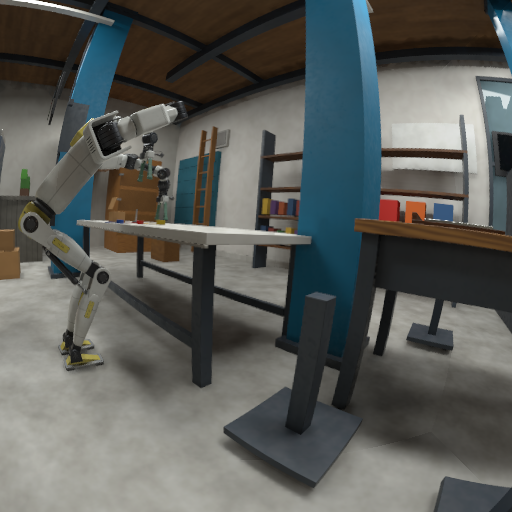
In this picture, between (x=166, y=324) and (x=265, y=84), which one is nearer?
(x=166, y=324)

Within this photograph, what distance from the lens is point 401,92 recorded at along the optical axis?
3.298m

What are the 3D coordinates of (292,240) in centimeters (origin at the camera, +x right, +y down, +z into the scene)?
(19.2, -8.1, 135.2)

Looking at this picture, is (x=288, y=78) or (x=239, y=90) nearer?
(x=288, y=78)

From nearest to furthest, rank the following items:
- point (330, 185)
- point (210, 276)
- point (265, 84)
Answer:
point (210, 276), point (330, 185), point (265, 84)

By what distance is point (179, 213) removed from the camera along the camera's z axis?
722.4 cm

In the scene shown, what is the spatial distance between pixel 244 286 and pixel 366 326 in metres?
2.413

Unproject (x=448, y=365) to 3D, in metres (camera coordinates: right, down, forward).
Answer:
(1.288, 0.733, 1.294)

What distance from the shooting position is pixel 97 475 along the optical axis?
495mm

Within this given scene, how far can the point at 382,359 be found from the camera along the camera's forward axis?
1.467 m

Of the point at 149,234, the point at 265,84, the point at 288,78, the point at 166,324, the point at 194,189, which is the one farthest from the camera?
the point at 194,189

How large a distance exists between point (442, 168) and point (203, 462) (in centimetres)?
430.4

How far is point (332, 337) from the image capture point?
1429 millimetres

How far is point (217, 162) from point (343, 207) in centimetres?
535.4

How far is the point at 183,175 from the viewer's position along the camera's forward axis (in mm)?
7069

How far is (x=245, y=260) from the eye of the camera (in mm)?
5649

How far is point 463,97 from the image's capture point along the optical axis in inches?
102.92

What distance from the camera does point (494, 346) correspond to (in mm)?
1452

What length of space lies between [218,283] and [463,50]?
5.287 m

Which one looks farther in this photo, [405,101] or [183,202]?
[183,202]

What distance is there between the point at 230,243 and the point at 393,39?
4624 millimetres

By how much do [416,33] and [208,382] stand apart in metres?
5.155

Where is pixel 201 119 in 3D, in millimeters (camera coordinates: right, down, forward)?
(-1576, -3946, 6686)
